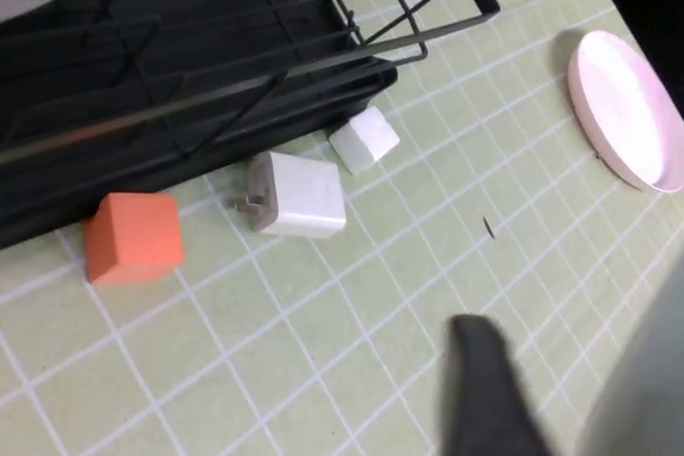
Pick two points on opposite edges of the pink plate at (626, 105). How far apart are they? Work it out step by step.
Real size ≈ 18.9 cm
Opposite edges: (581, 38), (673, 192)
Size in pixels = √((673 - 581)² + (192 - 38)²) = 179 px
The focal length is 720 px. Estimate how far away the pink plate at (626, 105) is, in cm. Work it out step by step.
Depth = focal length · real size / size in pixels = 720 · 18.9 / 179 = 76.0 cm
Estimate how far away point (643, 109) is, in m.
0.834
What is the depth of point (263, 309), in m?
0.426
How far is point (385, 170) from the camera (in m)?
0.534
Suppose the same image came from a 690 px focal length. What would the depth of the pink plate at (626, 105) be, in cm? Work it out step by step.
Depth = focal length · real size / size in pixels = 690 · 18.9 / 179 = 72.9 cm
